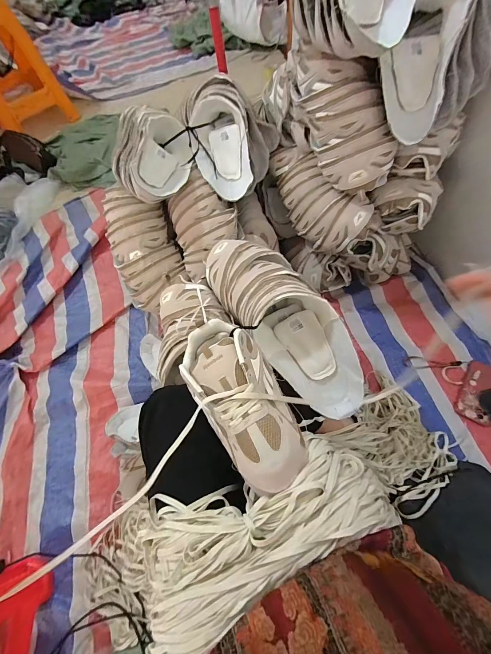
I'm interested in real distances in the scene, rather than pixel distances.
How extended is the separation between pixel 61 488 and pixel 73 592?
0.21m

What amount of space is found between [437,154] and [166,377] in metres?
0.72

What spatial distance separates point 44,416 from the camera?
794 mm

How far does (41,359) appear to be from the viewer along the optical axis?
0.87m

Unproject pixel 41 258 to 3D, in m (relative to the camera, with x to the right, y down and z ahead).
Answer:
(-0.750, -0.251, 1.070)

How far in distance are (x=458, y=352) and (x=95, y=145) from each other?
5.257ft

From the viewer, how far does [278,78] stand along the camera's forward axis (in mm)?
782

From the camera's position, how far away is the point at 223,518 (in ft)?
1.21

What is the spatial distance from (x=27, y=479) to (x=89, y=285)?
59.2 centimetres

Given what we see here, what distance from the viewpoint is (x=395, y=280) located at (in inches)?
36.02

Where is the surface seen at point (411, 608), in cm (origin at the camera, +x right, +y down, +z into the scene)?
(12.7, 21.5, 22.3)

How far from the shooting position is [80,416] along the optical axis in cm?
78.6

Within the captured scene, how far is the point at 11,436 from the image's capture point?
77.1 cm

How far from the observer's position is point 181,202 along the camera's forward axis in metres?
0.73

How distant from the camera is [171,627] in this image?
33.7 cm

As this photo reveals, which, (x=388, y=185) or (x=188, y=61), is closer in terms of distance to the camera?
(x=388, y=185)

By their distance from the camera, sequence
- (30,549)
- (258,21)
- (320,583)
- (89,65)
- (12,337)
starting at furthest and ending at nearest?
(89,65) → (258,21) → (12,337) → (30,549) → (320,583)

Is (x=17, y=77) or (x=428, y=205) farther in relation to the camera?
(x=17, y=77)

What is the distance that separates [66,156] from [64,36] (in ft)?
4.37

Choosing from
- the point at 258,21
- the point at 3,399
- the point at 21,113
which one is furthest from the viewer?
the point at 258,21

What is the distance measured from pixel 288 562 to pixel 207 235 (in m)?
0.63

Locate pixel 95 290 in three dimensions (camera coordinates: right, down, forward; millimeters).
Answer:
(-513, -125, 1000)
